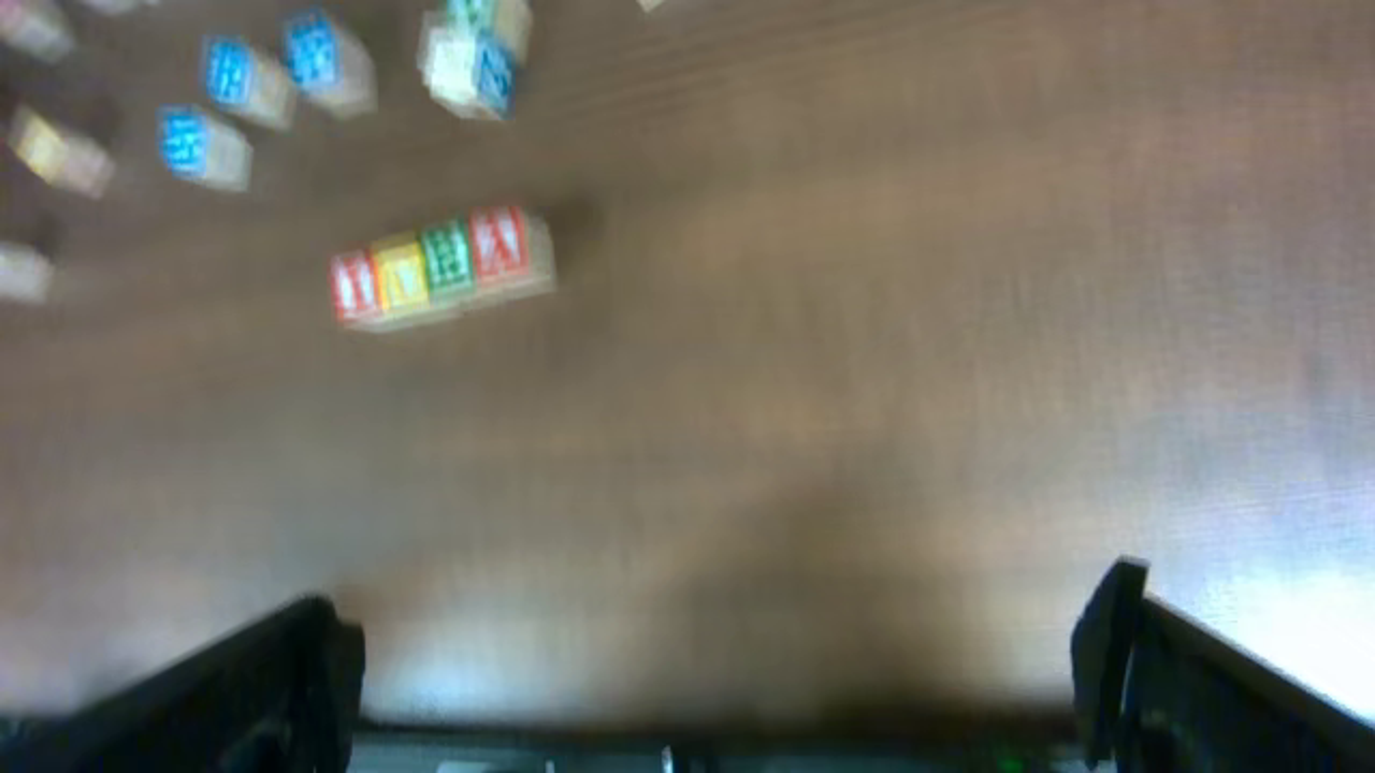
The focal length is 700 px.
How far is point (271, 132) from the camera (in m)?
0.445
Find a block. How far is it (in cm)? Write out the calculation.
Position in the image: (250, 86)
Edge pixels: (232, 113), (261, 55)
Span in pixels = √((261 − 232)² + (113 − 55)²) = 65 px
True span ≈ 4.0 cm
Depth = focal length × true span / span in pixels = 700 × 4.0 / 65 = 43.1 cm
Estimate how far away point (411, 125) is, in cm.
41.0
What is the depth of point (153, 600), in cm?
46.0
